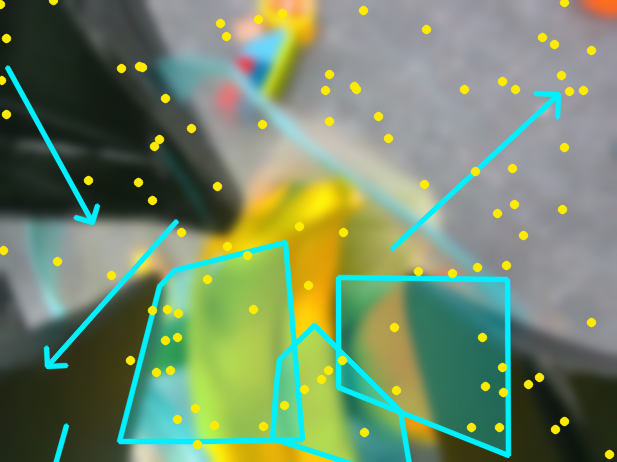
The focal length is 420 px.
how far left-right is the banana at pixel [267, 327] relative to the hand The lateral offset of the banana at pixel [267, 327] from the gripper fingertips is 0.7 cm to the left.
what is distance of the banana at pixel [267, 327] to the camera The camera is separated from the banana at pixel [267, 327] by 16.8 cm.
